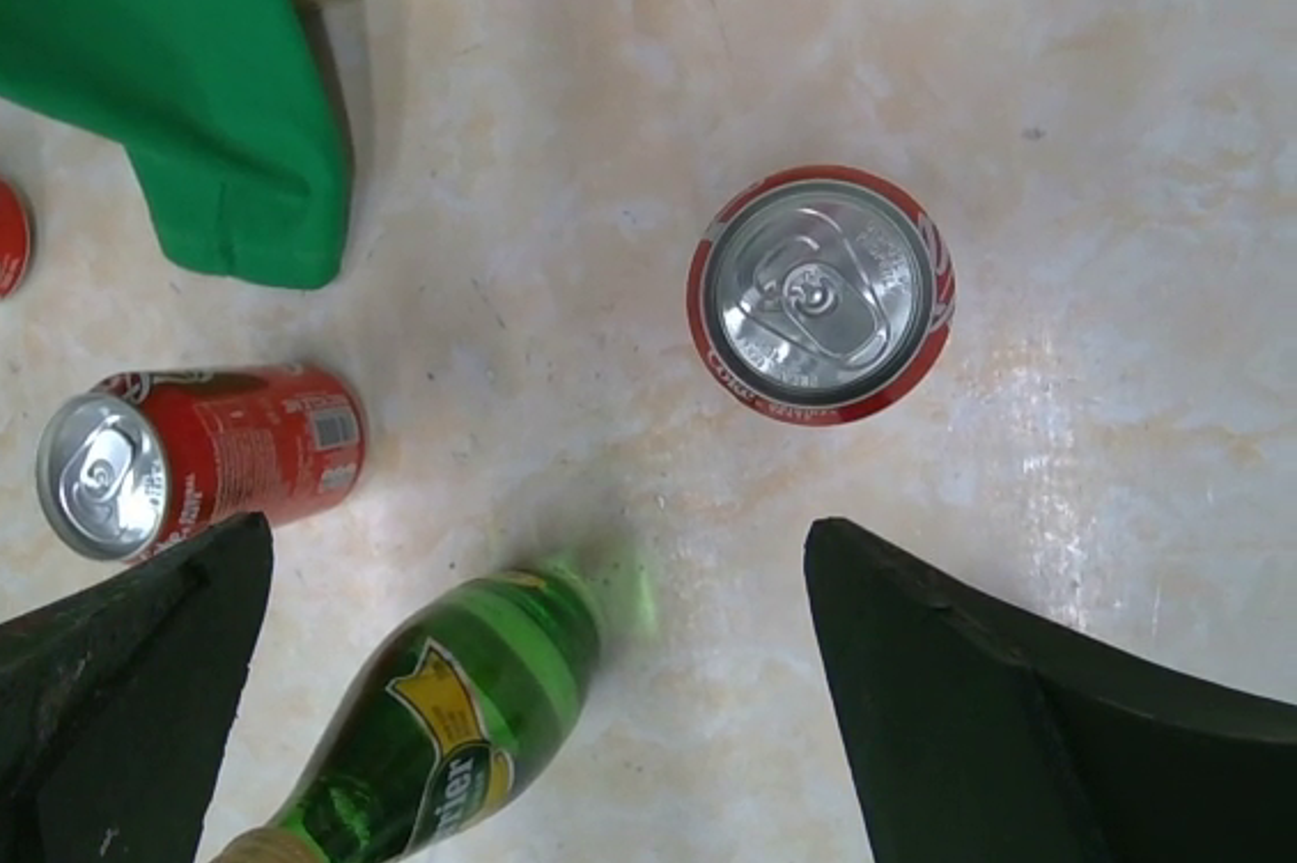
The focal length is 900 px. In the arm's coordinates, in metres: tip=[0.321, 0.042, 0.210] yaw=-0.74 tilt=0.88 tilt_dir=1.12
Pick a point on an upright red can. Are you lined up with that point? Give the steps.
Upright red can: at (820, 292)
Spot straight below the gripper: (714, 439)
Gap right in the image: about 0.041 m
Gap up in the image: about 0.044 m
Image right, in the arm's axes = (cos(yaw), sin(yaw)) = (cos(-0.74), sin(-0.74)) = (0.738, -0.674)
Image up, in the arm's axes = (-sin(yaw), cos(yaw)) = (0.674, 0.738)
Move = gap right * image right + gap up * image up = 0.041 * (0.738, -0.674) + 0.044 * (0.674, 0.738) = (0.060, 0.005) m
New position = tip + move = (0.321, 0.042) + (0.060, 0.005) = (0.381, 0.047) m
Length of the move = sqrt(0.060^2 + 0.005^2) = 0.060 m
Lined up (within 0.02 m)? 0.060 >= 0.02, so no
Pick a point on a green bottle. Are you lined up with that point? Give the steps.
Green bottle: at (437, 728)
Spot straight below the gripper: (714, 439)
Gap right in the image: about -0.056 m
Gap up in the image: about -0.073 m
Image right, in the arm's axes = (cos(yaw), sin(yaw)) = (cos(-0.74), sin(-0.74)) = (0.738, -0.674)
Image up, in the arm's axes = (-sin(yaw), cos(yaw)) = (0.674, 0.738)
Move = gap right * image right + gap up * image up = -0.056 * (0.738, -0.674) + (-0.073) * (0.674, 0.738) = (-0.091, -0.016) m
New position = tip + move = (0.321, 0.042) + (-0.091, -0.016) = (0.230, 0.026) m
Length of the move = sqrt((-0.091)^2 + (-0.016)^2) = 0.092 m
Lined up (within 0.02 m)? 0.092 >= 0.02, so no
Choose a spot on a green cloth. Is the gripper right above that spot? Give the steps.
Green cloth: at (104, 51)
Spot straight below the gripper: (714, 439)
Gap right in the image: about -0.213 m
Gap up in the image: about 0.140 m
Image right, in the arm's axes = (cos(yaw), sin(yaw)) = (cos(-0.74), sin(-0.74)) = (0.738, -0.674)
Image up, in the arm's axes = (-sin(yaw), cos(yaw)) = (0.674, 0.738)
Move = gap right * image right + gap up * image up = -0.213 * (0.738, -0.674) + 0.140 * (0.674, 0.738) = (-0.063, 0.247) m
New position = tip + move = (0.321, 0.042) + (-0.063, 0.247) = (0.258, 0.289) m
Length of the move = sqrt((-0.063)^2 + 0.247^2) = 0.255 m
Lined up (within 0.02 m)? 0.255 >= 0.02, so no
